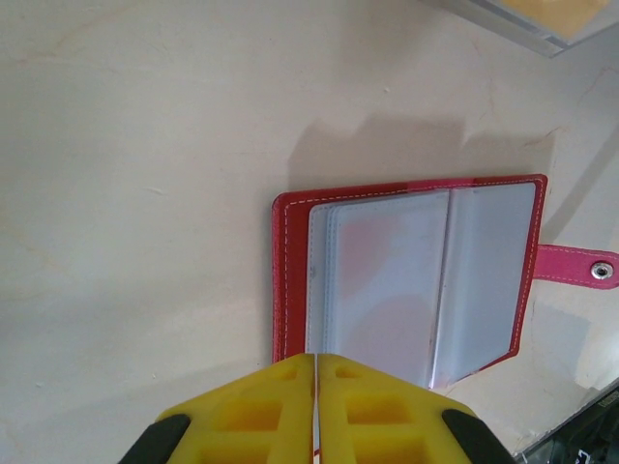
(1) hey which is further back, the spot at pixel (191, 310) or the spot at pixel (373, 252)
Solution: the spot at pixel (373, 252)
(2) quick q: the spot at pixel (98, 312) farther from cam than the spot at pixel (565, 159)? (yes/no)
Solution: no
(3) Say the depth of the spot at pixel (437, 305).
Solution: 0.162 m
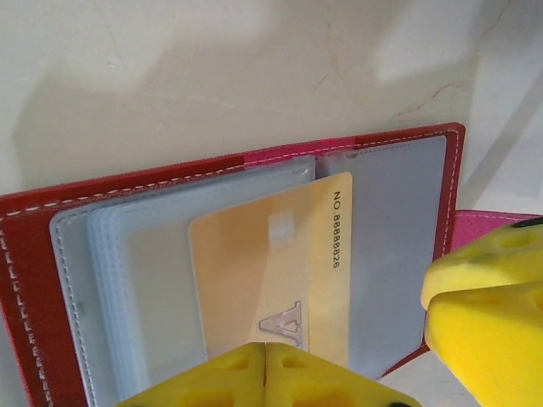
(4) hey which is further back, the spot at pixel (199, 4) or the spot at pixel (386, 405)
Solution: the spot at pixel (199, 4)
(5) quick q: the spot at pixel (517, 339) farther from cam than the spot at pixel (275, 236)? (yes/no)
Solution: no
(6) Say the depth of the spot at pixel (272, 105).
Solution: 0.106 m
